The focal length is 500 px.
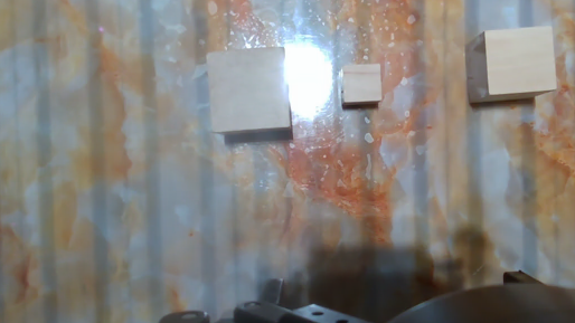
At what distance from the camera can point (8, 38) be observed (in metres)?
0.435

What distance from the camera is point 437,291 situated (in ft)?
1.396

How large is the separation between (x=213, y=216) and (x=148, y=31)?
165 mm

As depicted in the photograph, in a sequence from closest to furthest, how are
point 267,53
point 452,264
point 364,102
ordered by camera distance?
point 267,53 < point 364,102 < point 452,264

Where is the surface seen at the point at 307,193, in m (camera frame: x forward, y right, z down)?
(0.428, 0.017, 0.028)

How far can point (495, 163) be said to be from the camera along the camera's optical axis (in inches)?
16.60

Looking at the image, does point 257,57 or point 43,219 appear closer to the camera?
point 257,57

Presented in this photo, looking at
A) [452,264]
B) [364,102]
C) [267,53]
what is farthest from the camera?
[452,264]

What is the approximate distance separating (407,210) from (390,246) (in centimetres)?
3.4

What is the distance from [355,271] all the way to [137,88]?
0.240m

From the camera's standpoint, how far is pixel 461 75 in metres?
0.421

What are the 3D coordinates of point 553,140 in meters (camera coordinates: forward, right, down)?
(0.419, 0.223, -0.018)

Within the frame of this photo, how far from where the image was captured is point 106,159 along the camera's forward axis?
434mm

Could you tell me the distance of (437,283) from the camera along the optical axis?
426 millimetres

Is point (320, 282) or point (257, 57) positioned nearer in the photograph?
point (257, 57)

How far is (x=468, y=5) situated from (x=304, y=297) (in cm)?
28.2

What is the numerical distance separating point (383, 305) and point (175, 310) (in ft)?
0.580

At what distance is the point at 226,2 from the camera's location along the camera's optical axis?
428mm

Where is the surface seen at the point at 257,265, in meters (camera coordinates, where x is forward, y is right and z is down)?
(0.431, -0.025, 0.088)

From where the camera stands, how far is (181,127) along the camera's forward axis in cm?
43.1

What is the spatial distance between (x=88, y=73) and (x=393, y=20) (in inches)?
10.22

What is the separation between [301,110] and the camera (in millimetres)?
427

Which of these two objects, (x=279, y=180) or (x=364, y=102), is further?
(x=279, y=180)
